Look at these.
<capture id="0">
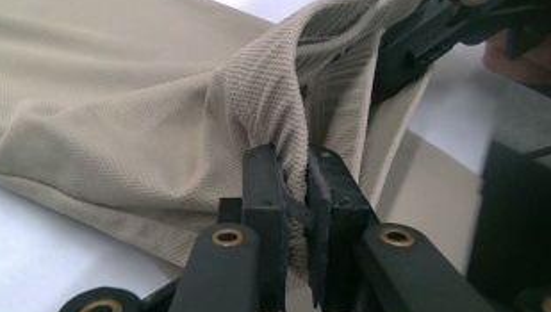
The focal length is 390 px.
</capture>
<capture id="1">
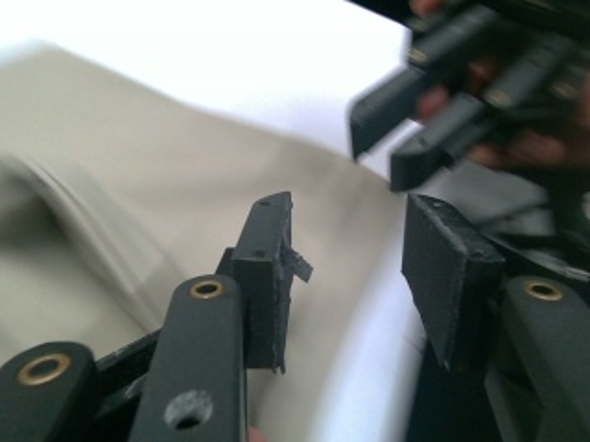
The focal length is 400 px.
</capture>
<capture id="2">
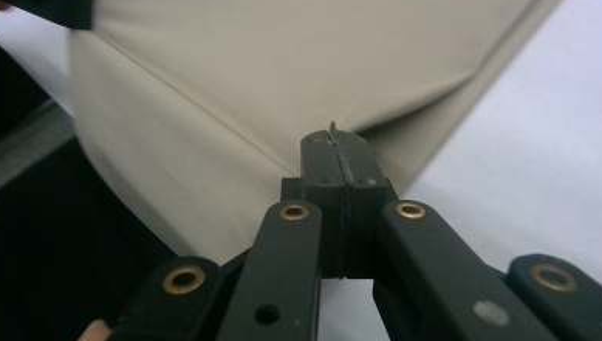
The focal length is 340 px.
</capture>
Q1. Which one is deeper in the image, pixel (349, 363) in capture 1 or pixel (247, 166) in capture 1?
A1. Pixel (247, 166) in capture 1

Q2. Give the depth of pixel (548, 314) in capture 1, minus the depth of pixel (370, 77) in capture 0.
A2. -81 millimeters

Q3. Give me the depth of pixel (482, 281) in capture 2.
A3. 54 millimeters

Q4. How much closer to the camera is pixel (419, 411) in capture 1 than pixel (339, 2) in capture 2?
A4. 34 millimeters

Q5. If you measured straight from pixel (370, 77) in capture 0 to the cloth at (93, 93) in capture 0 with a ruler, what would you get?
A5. 124 millimeters

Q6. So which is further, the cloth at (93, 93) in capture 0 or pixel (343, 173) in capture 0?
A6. The cloth at (93, 93) in capture 0

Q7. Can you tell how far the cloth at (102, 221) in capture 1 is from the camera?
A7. 182 millimeters

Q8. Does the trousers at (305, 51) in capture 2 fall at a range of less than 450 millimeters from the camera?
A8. Yes

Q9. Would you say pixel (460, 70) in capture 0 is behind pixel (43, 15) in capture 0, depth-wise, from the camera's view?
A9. Yes

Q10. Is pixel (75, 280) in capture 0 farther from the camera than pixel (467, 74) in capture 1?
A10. No

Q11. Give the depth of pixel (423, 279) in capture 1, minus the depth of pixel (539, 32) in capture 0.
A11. -97 millimeters

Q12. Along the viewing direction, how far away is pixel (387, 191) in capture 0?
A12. 181 millimeters

